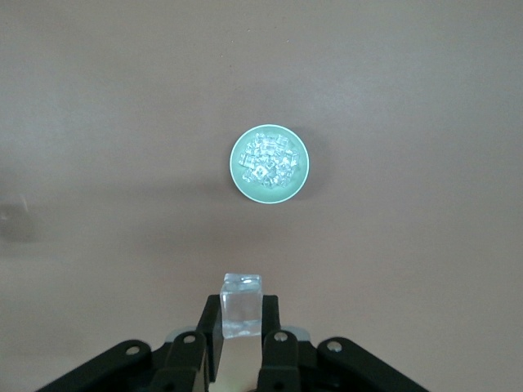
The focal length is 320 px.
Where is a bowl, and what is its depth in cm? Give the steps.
Pixel: (255, 191)
Opposite edges: (269, 124), (269, 203)
Apparent size = 203 − 124 = 79 px
Actual size ≈ 14.0 cm
Distance = focal length × actual size / apparent size = 320 × 14.0 / 79 = 56.7 cm
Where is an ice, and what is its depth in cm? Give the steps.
Pixel: (240, 294)
Opposite edges: (241, 274), (241, 336)
Apparent size = 336 − 274 = 62 px
Actual size ≈ 3.1 cm
Distance = focal length × actual size / apparent size = 320 × 3.1 / 62 = 16.0 cm
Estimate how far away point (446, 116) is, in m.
0.55
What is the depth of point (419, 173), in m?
0.57
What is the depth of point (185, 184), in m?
0.61
